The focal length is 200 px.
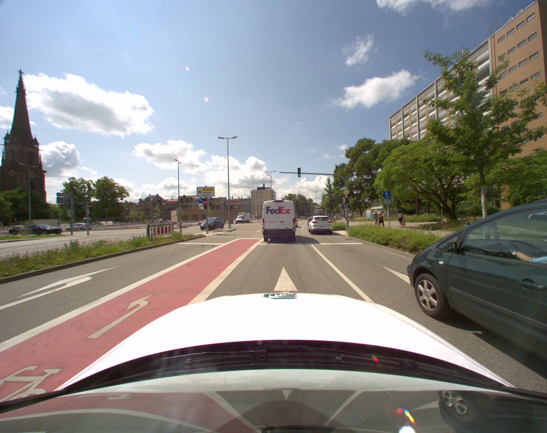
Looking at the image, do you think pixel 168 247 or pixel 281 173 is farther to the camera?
pixel 281 173

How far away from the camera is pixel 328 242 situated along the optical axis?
11823mm

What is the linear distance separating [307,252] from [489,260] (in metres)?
6.61

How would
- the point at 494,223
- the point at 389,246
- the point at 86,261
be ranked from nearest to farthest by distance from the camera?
the point at 494,223
the point at 86,261
the point at 389,246

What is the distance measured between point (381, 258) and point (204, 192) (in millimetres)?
16935

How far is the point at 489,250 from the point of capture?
7.99 ft

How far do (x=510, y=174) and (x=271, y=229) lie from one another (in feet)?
51.0

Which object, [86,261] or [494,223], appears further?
[86,261]

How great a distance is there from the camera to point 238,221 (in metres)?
57.0

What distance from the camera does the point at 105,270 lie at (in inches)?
237

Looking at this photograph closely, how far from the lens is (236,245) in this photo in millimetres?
10885

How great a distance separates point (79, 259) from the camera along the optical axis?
6927mm

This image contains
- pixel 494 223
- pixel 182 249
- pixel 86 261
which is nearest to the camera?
pixel 494 223

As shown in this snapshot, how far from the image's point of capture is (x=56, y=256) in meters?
6.50

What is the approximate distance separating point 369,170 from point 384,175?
102 feet

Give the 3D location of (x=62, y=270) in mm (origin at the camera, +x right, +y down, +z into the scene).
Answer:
(-6245, 1581, 5961)

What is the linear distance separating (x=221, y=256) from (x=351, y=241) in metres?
7.65

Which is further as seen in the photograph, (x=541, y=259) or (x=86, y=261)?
(x=86, y=261)

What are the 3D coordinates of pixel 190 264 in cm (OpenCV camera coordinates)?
(-282, 157, 663)

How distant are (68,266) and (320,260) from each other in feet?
26.1

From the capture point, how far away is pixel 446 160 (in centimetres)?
631

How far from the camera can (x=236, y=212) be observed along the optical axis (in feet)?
236

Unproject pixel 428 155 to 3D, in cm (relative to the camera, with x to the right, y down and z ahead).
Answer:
(490, -192, 665)
